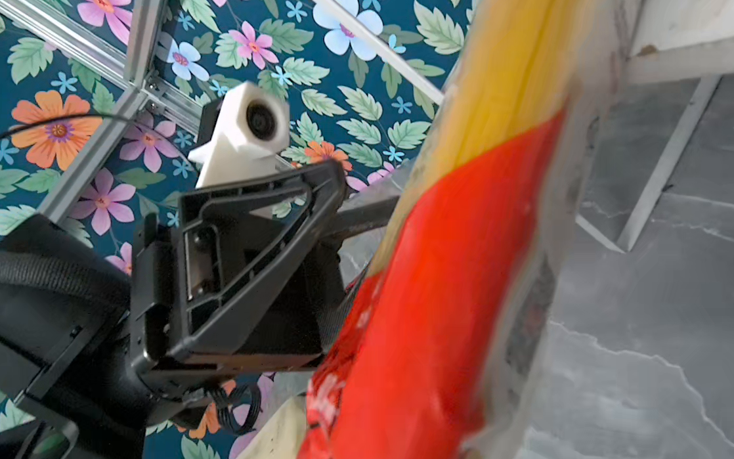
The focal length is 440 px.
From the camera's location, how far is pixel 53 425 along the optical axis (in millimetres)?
228

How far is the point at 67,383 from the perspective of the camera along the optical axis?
0.764 feet

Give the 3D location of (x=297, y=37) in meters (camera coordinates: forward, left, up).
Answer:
(0.570, 0.088, 0.235)

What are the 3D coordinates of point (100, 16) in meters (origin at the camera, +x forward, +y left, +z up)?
(0.648, 0.392, 0.295)

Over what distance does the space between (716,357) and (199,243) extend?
0.249 m

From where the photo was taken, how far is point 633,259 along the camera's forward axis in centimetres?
27.7

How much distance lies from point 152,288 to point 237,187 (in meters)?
0.051

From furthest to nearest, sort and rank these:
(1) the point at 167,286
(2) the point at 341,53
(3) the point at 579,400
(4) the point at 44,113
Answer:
1. (4) the point at 44,113
2. (2) the point at 341,53
3. (3) the point at 579,400
4. (1) the point at 167,286

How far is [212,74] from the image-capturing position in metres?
0.681

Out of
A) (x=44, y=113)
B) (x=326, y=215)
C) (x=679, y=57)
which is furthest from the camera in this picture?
(x=44, y=113)

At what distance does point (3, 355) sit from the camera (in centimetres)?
21.4

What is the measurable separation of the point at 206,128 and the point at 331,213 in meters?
0.131

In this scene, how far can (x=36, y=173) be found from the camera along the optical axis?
2.129 feet

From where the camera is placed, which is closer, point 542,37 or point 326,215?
point 542,37

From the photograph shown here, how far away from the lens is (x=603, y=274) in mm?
290

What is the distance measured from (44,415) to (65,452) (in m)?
0.021

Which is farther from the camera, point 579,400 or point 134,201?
point 134,201

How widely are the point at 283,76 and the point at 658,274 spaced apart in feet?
1.741

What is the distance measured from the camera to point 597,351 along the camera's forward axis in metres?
0.268

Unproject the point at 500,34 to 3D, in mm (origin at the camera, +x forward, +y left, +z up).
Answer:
(86, -26, 36)

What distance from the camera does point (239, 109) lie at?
0.233 meters

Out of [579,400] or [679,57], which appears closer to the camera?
[679,57]

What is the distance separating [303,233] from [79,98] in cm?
72.2
